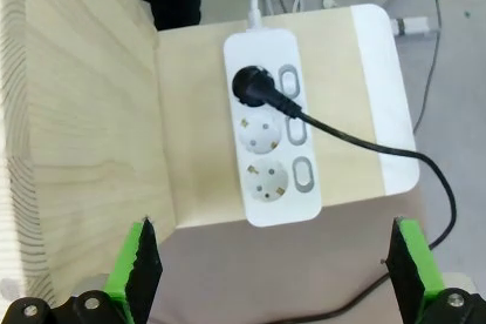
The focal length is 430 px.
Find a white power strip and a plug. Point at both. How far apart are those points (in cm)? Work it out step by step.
White power strip: at (279, 174), depth ≈ 37.0 cm
Plug: at (253, 85), depth ≈ 37.3 cm
Gap across the image ≈ 8.1 cm
Depth gap = 37.3 − 37.0 = 0.3 cm
Distance = √(gap across the image² + depth gap²) = √(8.1² + 0.3²) = 8.1 cm
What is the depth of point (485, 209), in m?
1.366
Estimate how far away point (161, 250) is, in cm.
44.5
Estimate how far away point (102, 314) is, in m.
0.088
